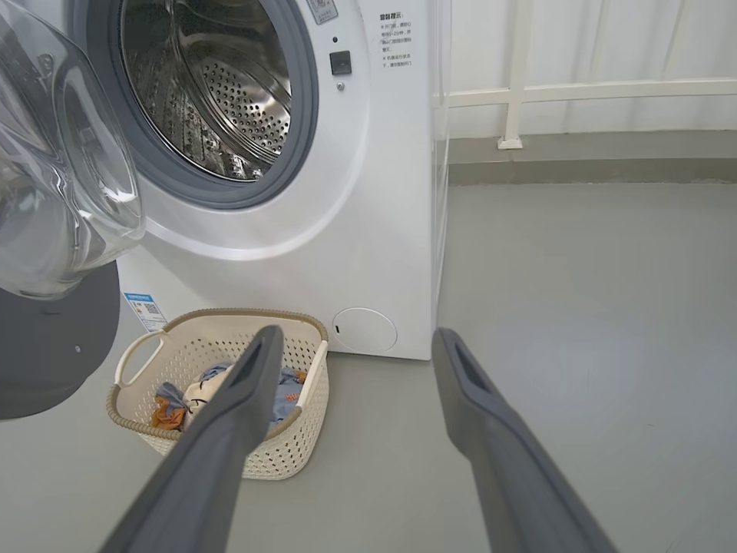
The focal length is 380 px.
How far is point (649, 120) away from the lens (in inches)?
44.34

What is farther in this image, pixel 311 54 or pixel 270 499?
pixel 270 499

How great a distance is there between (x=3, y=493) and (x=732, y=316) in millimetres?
1183

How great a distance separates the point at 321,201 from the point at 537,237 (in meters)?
0.610

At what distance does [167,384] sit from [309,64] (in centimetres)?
48.8

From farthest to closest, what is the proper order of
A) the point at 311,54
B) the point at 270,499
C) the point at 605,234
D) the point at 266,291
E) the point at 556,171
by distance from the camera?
the point at 556,171 > the point at 605,234 > the point at 266,291 > the point at 270,499 > the point at 311,54

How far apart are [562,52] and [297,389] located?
110.5 centimetres

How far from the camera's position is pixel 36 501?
49.8 centimetres

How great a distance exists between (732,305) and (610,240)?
0.251 meters

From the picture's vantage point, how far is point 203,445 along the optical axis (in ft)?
0.207

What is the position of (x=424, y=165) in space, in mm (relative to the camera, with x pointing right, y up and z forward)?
(61, 121, 419)

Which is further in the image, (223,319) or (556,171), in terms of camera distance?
(556,171)

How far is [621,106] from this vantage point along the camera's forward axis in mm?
1117

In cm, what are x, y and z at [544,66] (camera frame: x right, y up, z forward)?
(48.5, 58.0, 106.6)

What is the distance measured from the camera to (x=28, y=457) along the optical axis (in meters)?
0.556

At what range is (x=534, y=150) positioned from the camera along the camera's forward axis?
113.1 cm

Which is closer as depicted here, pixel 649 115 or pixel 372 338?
pixel 372 338

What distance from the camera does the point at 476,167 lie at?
3.642 ft

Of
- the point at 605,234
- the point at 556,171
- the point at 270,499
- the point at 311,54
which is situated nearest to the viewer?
the point at 311,54

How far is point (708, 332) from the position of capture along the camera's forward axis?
62.9 cm

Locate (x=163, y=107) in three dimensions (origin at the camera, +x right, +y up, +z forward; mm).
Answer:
(-299, 248, 532)

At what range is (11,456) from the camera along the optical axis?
0.560 metres

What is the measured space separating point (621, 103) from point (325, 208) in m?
1.074
